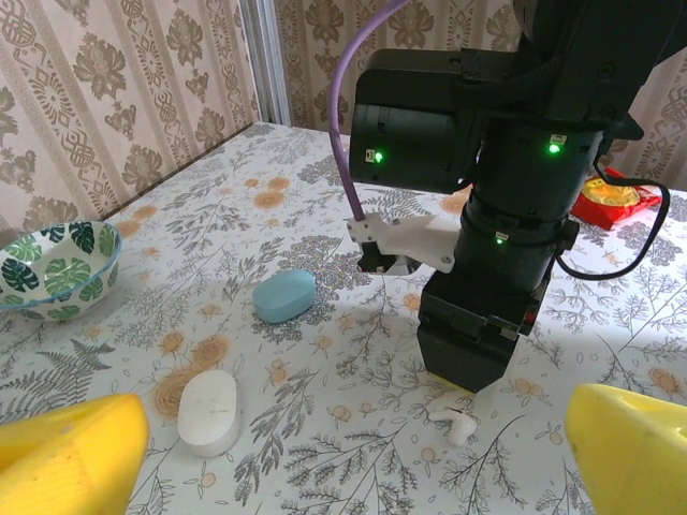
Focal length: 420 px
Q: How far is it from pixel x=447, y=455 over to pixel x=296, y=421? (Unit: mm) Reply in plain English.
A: The direct distance between pixel x=447, y=455 and pixel x=296, y=421 works out to 109 millimeters.
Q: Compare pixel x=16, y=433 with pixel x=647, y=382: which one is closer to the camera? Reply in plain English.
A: Looking at pixel x=16, y=433 and pixel x=647, y=382, what sits nearer the lens is pixel x=16, y=433.
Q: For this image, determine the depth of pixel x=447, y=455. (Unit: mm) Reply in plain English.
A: The distance between the lens and pixel x=447, y=455 is 282 millimeters.
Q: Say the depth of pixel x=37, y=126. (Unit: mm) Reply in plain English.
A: The depth at pixel x=37, y=126 is 450 millimeters.
